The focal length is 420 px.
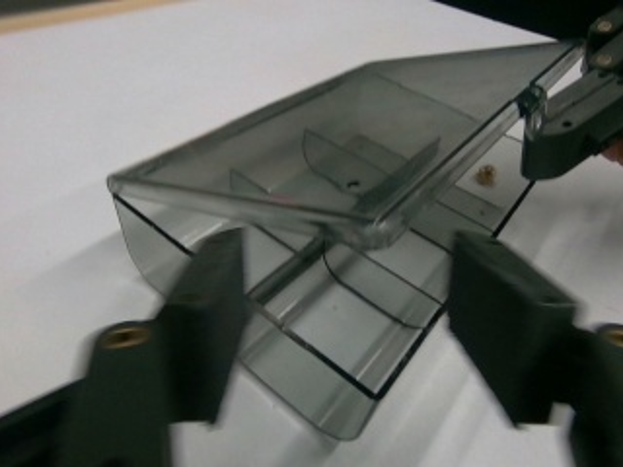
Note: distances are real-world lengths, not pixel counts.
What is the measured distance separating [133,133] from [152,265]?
136mm

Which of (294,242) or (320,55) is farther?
(320,55)

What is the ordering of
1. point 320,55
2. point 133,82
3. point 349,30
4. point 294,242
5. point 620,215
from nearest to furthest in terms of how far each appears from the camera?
point 294,242 → point 620,215 → point 133,82 → point 320,55 → point 349,30

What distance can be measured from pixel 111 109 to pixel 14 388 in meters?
0.201

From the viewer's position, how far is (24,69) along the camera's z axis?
0.316 m

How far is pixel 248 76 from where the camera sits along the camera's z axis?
0.352m

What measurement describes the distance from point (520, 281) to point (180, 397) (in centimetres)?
6.4

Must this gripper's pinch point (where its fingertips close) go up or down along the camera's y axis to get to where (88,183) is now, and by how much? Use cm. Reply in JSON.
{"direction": "up", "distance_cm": 3.5}

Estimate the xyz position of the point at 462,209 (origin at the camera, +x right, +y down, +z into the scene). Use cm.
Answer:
(9.2, -1.5, 25.6)

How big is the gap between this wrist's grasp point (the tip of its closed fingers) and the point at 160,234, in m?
0.074

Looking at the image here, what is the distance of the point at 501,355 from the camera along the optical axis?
0.077 m

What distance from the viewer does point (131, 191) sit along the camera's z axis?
0.166 m

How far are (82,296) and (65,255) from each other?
2.8cm

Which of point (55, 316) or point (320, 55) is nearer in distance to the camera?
point (55, 316)

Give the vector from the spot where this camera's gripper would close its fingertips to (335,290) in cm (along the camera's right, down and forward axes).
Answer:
(0.2, 1.9, 8.6)

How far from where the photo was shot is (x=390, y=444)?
15.3cm

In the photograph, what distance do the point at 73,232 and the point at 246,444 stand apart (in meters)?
0.135

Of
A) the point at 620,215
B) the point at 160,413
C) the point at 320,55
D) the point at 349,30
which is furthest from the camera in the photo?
the point at 349,30

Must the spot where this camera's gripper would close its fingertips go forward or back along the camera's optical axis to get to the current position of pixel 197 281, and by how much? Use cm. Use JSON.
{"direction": "back", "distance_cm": 3.5}

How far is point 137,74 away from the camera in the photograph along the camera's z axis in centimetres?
33.0

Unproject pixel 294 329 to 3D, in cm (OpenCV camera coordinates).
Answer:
(-0.7, 4.2, 18.2)

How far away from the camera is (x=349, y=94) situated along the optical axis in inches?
10.14

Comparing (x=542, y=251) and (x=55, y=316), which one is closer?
(x=55, y=316)

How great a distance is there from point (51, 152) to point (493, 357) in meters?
0.265

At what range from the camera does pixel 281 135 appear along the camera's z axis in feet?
0.749

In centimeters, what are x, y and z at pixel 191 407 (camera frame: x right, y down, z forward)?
(-2.1, 3.1, 7.5)

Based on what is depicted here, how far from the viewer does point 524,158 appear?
153 millimetres
